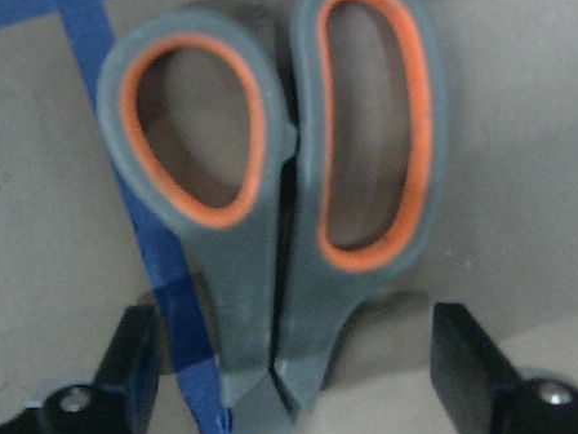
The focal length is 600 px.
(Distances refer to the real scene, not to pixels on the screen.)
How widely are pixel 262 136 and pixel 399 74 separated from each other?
3.8 centimetres

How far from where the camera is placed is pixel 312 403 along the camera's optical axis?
15.7 centimetres

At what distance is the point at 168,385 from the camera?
158 millimetres

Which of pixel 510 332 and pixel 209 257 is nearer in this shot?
pixel 209 257

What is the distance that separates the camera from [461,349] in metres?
0.131

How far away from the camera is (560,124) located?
0.508 ft

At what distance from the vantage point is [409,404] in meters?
0.169

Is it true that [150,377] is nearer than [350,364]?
Yes

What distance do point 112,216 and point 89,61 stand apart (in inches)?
1.47

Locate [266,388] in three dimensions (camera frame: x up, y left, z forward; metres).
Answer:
(-0.042, 0.006, 0.152)

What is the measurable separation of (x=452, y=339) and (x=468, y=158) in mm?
46

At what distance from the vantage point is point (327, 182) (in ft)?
0.470

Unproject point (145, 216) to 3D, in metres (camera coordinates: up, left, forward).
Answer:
(0.000, 0.035, 0.147)

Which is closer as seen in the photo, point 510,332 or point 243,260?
point 243,260

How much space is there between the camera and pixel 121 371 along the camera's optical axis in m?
0.117

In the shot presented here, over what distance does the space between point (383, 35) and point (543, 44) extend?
4.0cm

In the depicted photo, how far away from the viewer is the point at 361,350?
16.4 cm

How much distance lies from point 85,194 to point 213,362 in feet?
0.177

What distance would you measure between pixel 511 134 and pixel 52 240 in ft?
0.384

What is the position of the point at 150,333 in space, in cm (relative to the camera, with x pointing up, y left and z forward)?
(-2.7, 3.2, 13.9)

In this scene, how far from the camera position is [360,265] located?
5.79 inches
